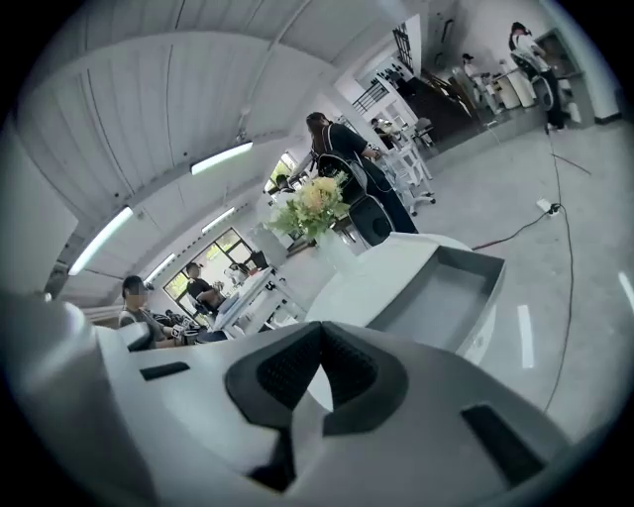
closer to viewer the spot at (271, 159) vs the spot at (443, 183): the spot at (443, 183)
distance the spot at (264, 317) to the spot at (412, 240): 1.18 m
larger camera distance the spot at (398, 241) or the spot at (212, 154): the spot at (212, 154)
